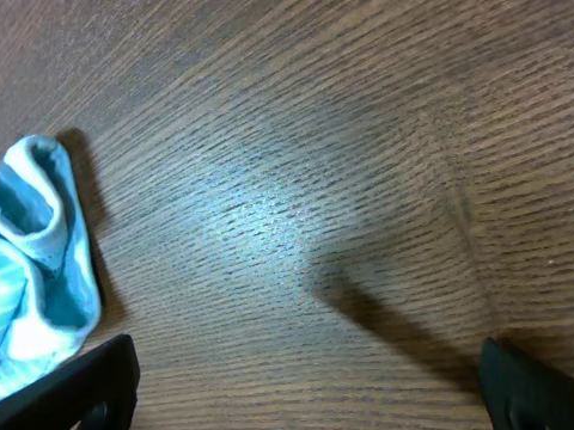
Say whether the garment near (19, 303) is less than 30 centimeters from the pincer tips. yes
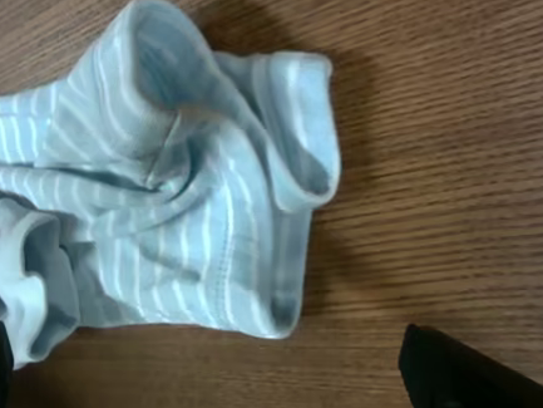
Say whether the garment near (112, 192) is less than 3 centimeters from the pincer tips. no
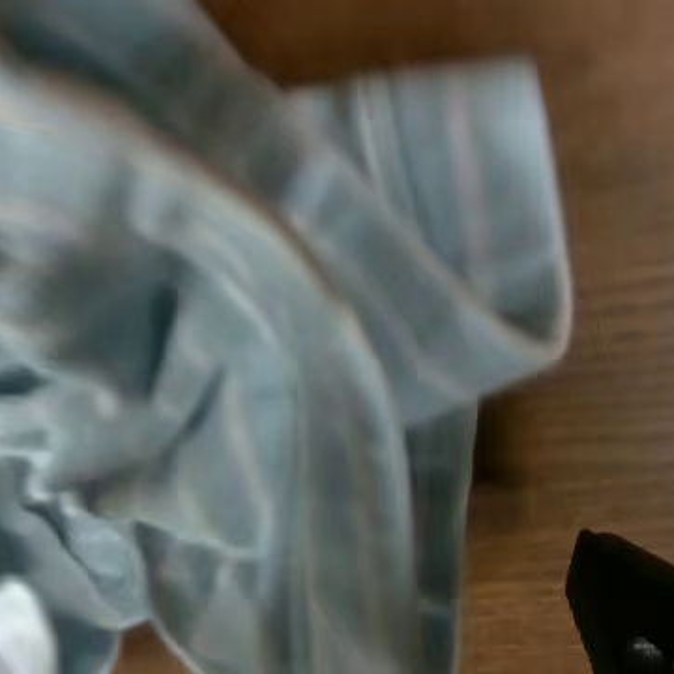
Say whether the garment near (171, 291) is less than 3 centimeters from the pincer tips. no
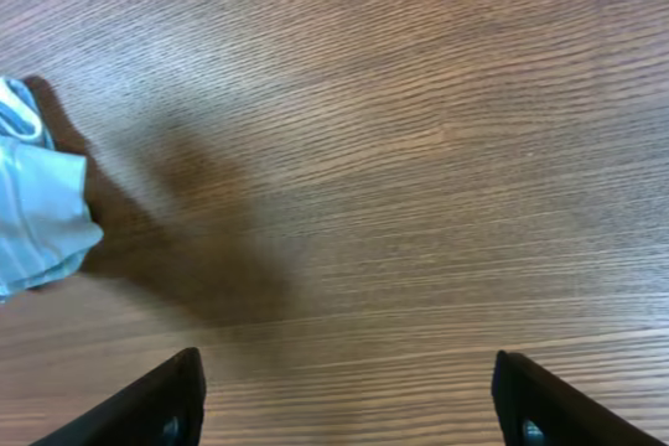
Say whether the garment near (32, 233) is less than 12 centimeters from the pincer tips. no
